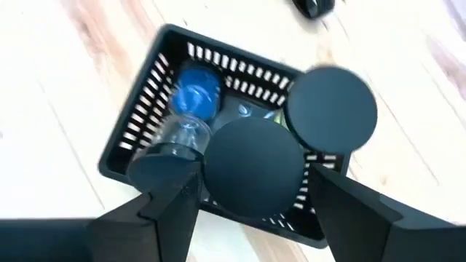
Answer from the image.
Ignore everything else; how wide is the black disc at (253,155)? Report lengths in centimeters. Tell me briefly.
The span of the black disc at (253,155) from edge to edge is 4.4 centimeters.
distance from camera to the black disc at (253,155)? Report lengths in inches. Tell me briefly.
In this image, the depth of the black disc at (253,155) is roughly 4.2 inches.
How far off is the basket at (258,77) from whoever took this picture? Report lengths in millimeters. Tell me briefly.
The estimated depth of the basket at (258,77) from the camera is 186 millimeters.
